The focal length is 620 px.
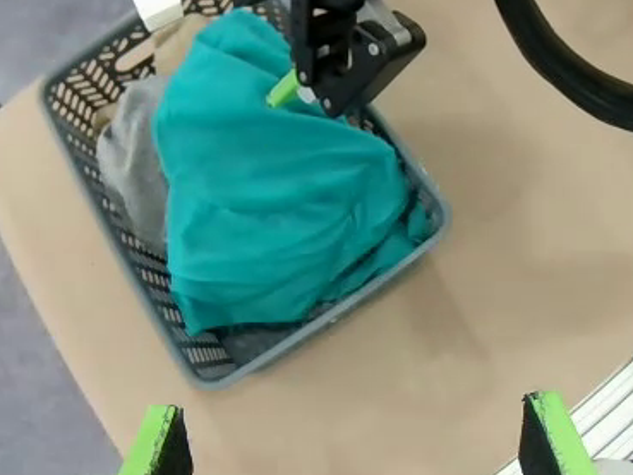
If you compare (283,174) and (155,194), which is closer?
(283,174)

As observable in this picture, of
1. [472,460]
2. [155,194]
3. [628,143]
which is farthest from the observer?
[628,143]

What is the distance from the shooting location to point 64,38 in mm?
1669

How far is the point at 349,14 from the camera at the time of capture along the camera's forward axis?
0.860 ft

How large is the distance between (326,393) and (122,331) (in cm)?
20.0

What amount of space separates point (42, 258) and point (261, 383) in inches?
10.12

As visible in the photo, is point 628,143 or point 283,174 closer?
point 283,174

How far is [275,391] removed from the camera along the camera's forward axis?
1.785ft

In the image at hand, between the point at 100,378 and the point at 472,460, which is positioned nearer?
the point at 472,460

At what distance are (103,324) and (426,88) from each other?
1.266 ft

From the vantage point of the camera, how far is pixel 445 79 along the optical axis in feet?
1.914

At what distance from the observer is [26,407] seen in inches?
57.74

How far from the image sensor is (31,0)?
1713 millimetres

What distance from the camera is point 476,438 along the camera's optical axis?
51.6 centimetres

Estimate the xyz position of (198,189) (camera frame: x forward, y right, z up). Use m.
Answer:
(0.403, -0.078, 0.031)

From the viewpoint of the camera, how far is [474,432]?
517mm

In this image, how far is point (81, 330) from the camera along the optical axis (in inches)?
22.61

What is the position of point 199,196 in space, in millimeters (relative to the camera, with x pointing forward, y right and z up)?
(406, -77, 26)

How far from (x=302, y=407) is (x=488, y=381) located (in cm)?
16.3

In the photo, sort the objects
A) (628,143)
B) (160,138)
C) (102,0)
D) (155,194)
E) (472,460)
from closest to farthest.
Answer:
1. (160,138)
2. (155,194)
3. (472,460)
4. (628,143)
5. (102,0)

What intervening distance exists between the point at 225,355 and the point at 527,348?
0.869 feet

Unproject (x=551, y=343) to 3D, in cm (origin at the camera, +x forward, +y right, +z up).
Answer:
(52.4, 20.7, -9.8)

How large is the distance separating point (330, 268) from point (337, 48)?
22.0 cm
